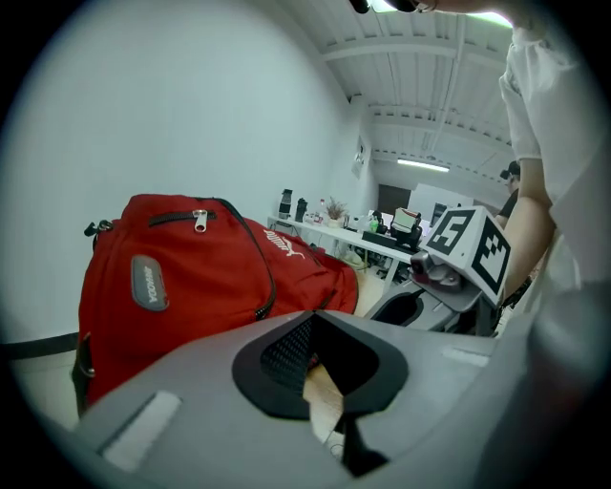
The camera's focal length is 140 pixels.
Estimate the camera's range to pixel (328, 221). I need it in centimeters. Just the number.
133.8
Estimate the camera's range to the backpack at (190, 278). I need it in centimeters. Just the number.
9.8
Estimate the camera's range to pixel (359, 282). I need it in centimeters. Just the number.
39.4
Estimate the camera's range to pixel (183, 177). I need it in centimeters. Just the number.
59.6
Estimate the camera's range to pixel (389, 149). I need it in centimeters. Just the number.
321.6
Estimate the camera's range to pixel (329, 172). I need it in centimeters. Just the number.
188.3
